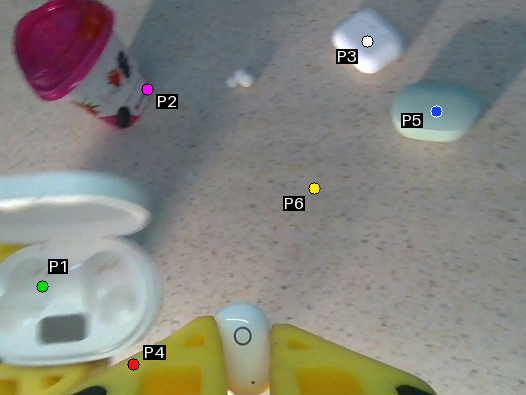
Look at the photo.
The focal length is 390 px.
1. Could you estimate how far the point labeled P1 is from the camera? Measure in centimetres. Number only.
12.6
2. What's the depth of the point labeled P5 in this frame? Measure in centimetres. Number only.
29.1
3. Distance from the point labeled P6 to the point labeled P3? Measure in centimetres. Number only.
13.2
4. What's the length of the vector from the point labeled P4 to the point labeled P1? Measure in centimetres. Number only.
7.5
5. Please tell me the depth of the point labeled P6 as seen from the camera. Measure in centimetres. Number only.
32.6
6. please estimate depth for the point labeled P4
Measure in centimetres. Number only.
7.0
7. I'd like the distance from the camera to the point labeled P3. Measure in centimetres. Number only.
33.3
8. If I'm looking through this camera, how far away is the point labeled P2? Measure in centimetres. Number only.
40.7
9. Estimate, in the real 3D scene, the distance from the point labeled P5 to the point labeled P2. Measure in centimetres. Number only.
27.9
